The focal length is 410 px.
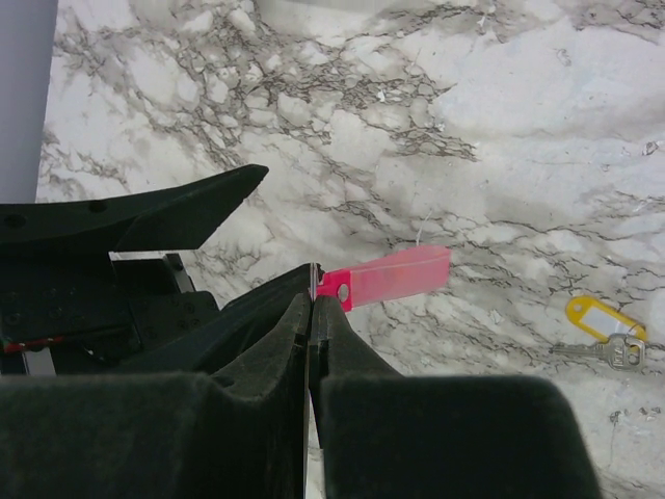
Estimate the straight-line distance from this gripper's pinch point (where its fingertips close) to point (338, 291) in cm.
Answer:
3.1

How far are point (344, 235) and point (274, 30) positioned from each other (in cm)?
19.4

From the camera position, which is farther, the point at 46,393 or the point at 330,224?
the point at 330,224

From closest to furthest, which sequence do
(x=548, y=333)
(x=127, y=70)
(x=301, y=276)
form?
(x=301, y=276), (x=548, y=333), (x=127, y=70)

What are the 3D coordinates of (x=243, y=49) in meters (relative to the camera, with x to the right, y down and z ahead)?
(-0.085, -0.189, 0.381)

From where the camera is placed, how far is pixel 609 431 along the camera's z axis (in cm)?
27.7

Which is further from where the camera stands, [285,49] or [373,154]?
[285,49]

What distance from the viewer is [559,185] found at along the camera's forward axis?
275mm

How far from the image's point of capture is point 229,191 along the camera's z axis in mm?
205

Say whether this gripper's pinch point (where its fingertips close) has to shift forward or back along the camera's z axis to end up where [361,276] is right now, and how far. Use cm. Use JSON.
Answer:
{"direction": "forward", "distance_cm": 4.1}

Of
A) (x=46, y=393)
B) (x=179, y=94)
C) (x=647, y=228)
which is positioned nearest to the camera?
(x=46, y=393)

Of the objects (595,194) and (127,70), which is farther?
(127,70)

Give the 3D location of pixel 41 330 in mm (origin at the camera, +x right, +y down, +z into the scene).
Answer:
(-121, 32, 167)

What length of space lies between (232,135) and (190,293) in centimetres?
22.0

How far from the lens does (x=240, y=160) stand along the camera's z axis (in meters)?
0.397

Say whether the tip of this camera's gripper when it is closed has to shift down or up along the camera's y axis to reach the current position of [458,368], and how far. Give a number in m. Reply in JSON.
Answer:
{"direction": "down", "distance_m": 0.074}

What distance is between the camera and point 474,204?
301 mm

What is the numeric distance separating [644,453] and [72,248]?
36.3 cm

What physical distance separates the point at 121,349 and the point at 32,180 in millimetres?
554

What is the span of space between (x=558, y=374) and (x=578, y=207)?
118 millimetres

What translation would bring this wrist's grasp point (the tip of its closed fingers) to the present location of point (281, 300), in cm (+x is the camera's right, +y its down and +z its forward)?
(-1.7, 0.4, 3.2)

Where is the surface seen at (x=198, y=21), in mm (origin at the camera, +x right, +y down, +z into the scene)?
(-135, -228, 402)

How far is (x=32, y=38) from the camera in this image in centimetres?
52.9

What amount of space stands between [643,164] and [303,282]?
228 mm

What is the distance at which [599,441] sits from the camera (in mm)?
281

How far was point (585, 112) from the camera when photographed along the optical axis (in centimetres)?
26.3

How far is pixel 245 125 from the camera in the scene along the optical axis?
1.279 feet
